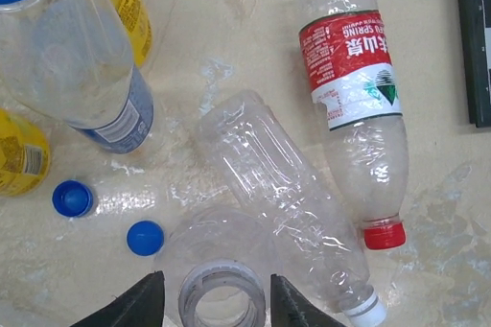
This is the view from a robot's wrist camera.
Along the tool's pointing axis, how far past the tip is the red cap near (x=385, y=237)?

About 10.5 centimetres.

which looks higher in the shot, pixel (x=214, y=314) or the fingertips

The fingertips.

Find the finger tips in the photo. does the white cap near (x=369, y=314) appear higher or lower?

Lower.

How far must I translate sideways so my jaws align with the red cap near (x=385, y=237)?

12.7 centimetres to the right.

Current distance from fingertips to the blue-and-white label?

About 11.4 centimetres.

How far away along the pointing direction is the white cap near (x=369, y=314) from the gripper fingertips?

About 5.9 centimetres.

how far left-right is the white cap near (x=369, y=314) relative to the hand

11.4 centimetres to the right.

